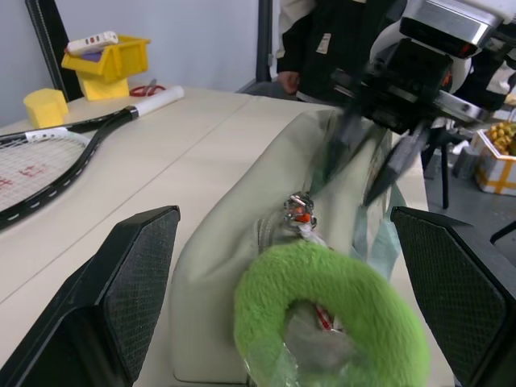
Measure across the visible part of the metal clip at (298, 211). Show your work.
Real size: about 1.2 cm
Endpoints: (284, 214), (313, 209)
Size in pixels = sqrt((313 - 284)^2 + (214 - 209)^2) = 29 px
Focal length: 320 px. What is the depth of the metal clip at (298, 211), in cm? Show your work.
Depth = focal length * real size / size in pixels = 320 * 1.2 / 29 = 13.2 cm
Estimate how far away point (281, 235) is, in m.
0.133
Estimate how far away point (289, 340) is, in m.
0.107
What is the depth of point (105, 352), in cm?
6.0
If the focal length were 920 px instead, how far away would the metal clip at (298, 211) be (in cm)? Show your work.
Depth = focal length * real size / size in pixels = 920 * 1.2 / 29 = 38.1 cm
